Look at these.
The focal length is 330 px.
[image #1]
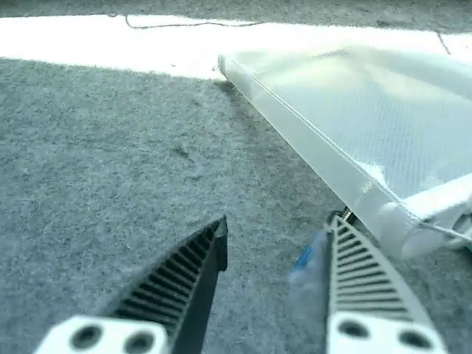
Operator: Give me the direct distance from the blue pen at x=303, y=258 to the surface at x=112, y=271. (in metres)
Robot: 0.12 m
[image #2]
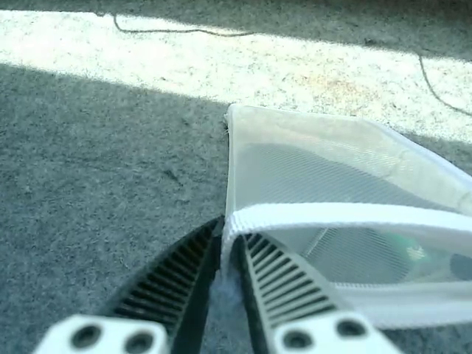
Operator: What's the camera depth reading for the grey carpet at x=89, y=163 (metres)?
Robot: 0.29 m
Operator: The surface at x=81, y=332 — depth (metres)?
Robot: 0.07 m
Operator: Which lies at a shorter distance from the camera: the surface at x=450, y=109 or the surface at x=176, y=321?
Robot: The surface at x=176, y=321
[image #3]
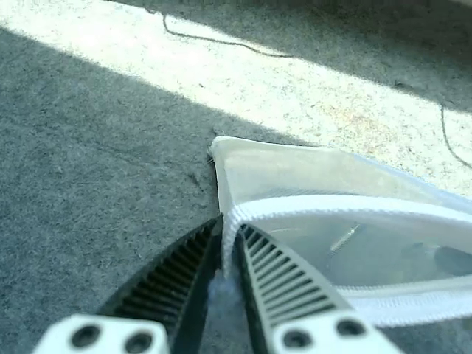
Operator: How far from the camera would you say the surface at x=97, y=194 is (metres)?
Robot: 0.30 m
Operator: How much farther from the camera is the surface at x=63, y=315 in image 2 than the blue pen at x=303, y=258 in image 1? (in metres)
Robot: 0.04 m
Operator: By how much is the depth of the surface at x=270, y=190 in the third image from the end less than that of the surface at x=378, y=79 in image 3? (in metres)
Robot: 0.11 m
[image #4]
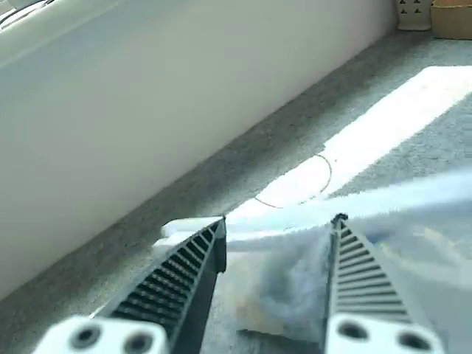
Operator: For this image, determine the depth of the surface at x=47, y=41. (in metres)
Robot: 0.36 m
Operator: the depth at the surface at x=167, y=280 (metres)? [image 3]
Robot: 0.10 m
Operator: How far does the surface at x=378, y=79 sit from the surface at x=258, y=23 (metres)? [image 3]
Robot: 0.14 m
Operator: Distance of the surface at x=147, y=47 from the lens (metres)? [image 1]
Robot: 0.32 m
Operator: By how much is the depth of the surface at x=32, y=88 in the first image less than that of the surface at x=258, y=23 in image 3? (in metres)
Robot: 0.06 m
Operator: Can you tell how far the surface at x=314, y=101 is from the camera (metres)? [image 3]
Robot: 0.34 m
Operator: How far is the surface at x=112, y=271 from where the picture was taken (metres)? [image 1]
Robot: 0.22 m
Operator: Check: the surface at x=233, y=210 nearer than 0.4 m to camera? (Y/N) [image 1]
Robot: Y
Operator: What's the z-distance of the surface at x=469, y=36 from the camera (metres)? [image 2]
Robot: 0.34 m
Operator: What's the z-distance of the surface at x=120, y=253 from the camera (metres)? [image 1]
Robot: 0.22 m
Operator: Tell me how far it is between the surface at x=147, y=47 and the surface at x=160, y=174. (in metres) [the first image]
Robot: 0.14 m
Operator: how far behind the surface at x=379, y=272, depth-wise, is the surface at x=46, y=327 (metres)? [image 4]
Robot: 0.30 m
